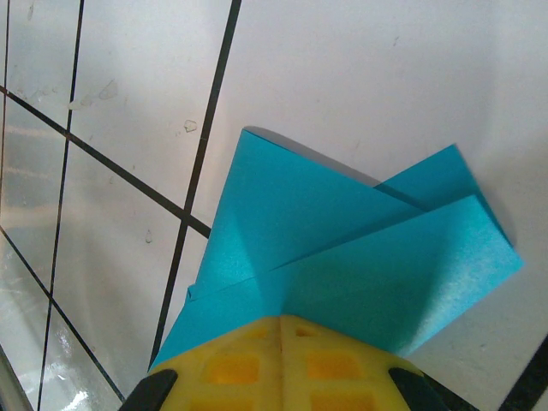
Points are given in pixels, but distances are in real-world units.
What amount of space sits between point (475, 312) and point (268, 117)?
0.068 metres

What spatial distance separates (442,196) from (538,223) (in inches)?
0.64

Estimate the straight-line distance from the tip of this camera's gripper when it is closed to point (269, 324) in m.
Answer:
0.012

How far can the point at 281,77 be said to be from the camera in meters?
0.090

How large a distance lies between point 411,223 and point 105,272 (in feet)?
0.462

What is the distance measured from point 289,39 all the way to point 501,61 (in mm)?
49

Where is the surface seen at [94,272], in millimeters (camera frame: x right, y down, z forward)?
(-87, 31, 164)

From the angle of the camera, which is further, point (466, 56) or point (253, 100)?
point (253, 100)

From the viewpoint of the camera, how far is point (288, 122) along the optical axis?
3.54 inches

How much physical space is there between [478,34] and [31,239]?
0.251 metres

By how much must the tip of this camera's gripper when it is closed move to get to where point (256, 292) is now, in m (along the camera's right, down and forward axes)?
(-0.007, -0.011, 0.001)

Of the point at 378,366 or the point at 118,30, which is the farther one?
the point at 118,30

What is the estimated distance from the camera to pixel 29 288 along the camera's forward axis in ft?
0.730

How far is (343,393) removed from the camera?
5.7cm

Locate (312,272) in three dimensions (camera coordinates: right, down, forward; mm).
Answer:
(9, 16, 83)

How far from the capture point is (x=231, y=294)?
10.1 centimetres

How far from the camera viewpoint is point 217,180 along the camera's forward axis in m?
0.108

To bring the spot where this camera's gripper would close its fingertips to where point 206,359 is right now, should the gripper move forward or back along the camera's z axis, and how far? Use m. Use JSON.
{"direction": "back", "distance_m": 0.024}

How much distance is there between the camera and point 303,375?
0.061 meters

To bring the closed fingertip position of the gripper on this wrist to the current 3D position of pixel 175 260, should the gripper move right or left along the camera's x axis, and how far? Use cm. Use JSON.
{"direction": "left", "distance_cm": 3.8}

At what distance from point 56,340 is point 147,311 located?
0.106m

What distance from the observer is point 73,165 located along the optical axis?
0.170 meters

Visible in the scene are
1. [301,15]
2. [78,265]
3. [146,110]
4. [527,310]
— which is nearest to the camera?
[527,310]

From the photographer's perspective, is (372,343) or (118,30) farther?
(118,30)

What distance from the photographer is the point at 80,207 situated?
169 mm

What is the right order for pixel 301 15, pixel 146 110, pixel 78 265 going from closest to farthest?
pixel 301 15 < pixel 146 110 < pixel 78 265

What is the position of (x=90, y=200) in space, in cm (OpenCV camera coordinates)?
(-8.8, -0.4, 16.1)
